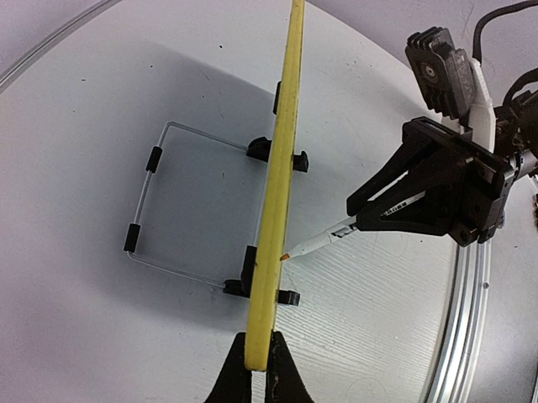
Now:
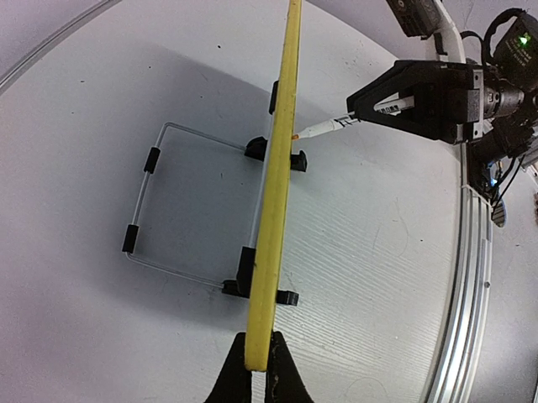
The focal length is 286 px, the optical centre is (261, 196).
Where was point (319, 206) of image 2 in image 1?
[320, 207]
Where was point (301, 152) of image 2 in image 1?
[303, 152]
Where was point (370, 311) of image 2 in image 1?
[370, 312]
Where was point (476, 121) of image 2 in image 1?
moved
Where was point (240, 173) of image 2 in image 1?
[242, 173]
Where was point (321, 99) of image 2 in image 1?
[322, 100]
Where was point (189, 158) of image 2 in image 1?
[191, 157]
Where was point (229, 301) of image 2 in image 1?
[230, 301]
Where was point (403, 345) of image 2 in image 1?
[403, 345]
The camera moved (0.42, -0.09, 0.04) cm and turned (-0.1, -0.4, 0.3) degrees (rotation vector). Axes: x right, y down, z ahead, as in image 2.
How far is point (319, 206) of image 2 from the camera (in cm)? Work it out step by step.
Match in image 1: (320, 207)
Lens distortion: small
Corrected for the turn = (320, 207) rotated by (0.1, 0.4, -0.3) degrees = (322, 206)
Shift in x = 322 - 319 = 3 px, too small to triangulate
Depth by eye ≈ 33.5 cm
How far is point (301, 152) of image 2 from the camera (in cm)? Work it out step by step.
Match in image 1: (303, 152)
Lens distortion: small
Corrected for the turn = (303, 152) rotated by (0.1, 0.4, -0.3) degrees = (305, 151)
Shift in x = 305 - 301 = 4 px, too small to triangulate
Depth by eye ≈ 32.7 cm
